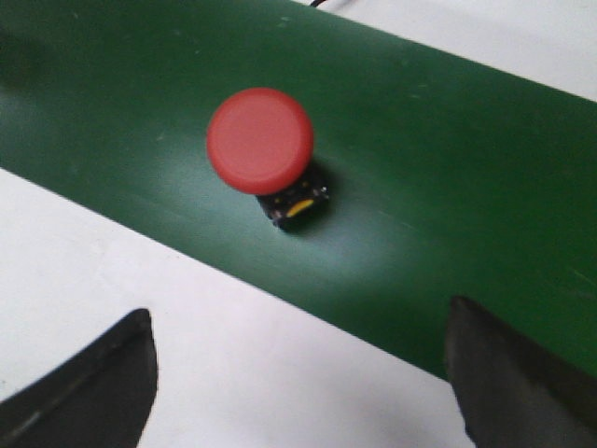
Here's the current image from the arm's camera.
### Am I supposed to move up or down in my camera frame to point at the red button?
Up

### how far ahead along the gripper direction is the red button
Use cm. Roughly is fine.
7 cm

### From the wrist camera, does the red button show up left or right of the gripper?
Left

